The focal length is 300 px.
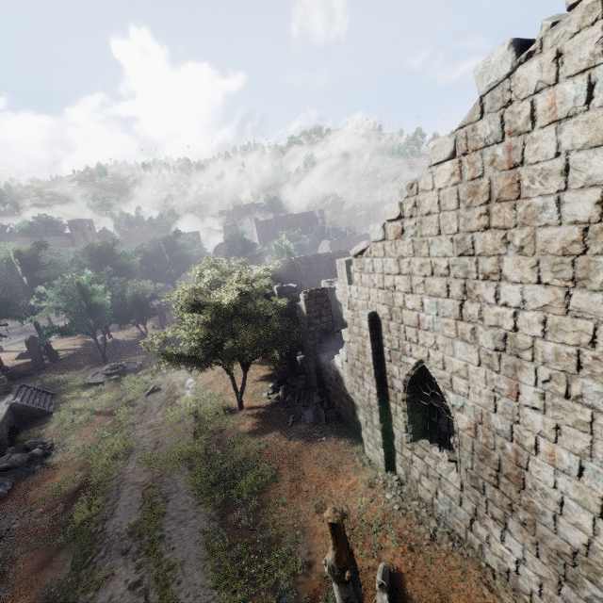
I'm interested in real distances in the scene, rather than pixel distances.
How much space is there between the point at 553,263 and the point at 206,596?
423 inches

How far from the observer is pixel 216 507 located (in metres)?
10.5

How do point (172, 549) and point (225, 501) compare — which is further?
point (225, 501)

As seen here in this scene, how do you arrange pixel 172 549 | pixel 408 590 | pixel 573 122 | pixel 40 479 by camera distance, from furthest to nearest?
pixel 40 479 → pixel 172 549 → pixel 408 590 → pixel 573 122

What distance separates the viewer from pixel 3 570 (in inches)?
375

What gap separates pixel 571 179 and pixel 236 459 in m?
13.6

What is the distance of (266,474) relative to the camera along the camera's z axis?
11.5 meters

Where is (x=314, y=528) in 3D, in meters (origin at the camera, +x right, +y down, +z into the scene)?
(0.38, 6.85, 9.12)

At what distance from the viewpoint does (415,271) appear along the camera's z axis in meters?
7.57

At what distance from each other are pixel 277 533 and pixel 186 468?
535 cm

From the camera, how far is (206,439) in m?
14.7

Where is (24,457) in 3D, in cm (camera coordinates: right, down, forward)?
(-1361, 768, 1484)

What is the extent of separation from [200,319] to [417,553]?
11285mm

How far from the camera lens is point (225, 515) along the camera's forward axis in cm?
1012

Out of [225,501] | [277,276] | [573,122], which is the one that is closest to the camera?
[573,122]

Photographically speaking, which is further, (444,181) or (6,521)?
(6,521)

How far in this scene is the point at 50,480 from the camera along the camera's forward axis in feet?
44.5

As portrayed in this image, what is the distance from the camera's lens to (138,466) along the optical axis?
13.4 m

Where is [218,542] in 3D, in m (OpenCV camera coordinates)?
(-2.54, 7.34, 9.19)

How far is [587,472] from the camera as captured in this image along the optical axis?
4.93 meters

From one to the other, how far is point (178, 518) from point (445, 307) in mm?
10906

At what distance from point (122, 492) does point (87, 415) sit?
9.60 meters
